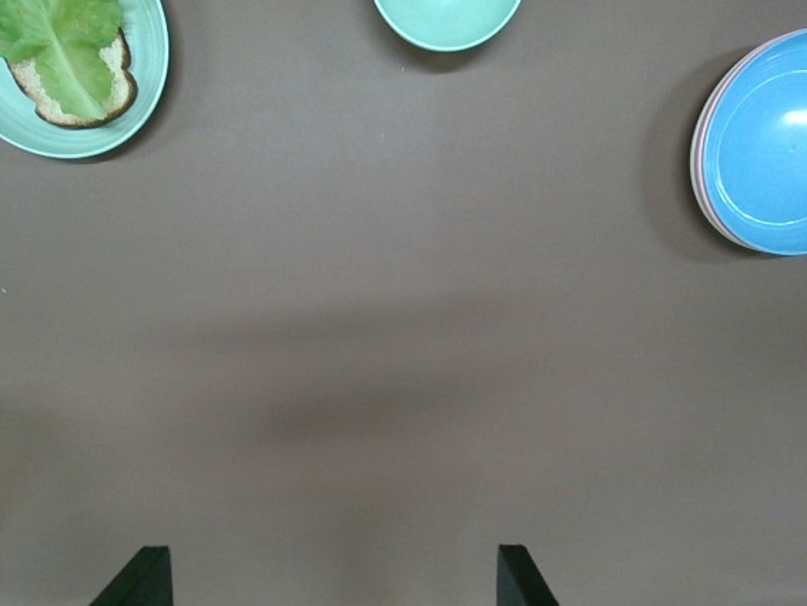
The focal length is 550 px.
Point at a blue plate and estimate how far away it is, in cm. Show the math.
Position in the image: (763, 134)
Endpoints: (762, 52), (762, 250)
Size in pixels = 250 - 52 = 198 px
Real size ≈ 18.0 cm
Distance from the camera = focal length · real size / size in pixels = 550 · 18.0 / 198 = 50.0 cm
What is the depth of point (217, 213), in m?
0.54
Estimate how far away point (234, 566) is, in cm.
64.4
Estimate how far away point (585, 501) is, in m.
0.64
